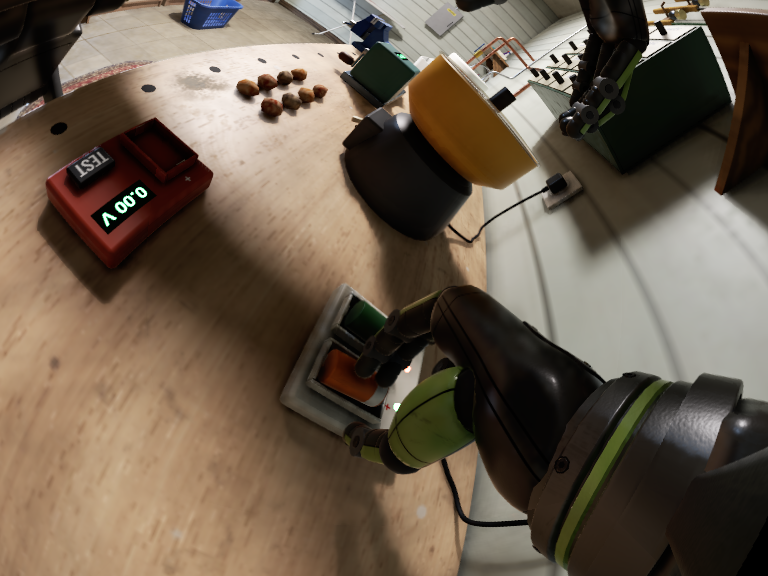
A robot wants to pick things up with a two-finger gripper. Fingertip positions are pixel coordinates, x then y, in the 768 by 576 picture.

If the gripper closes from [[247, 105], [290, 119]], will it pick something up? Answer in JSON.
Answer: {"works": true}

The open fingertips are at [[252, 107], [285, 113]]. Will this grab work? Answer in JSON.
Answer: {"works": true}

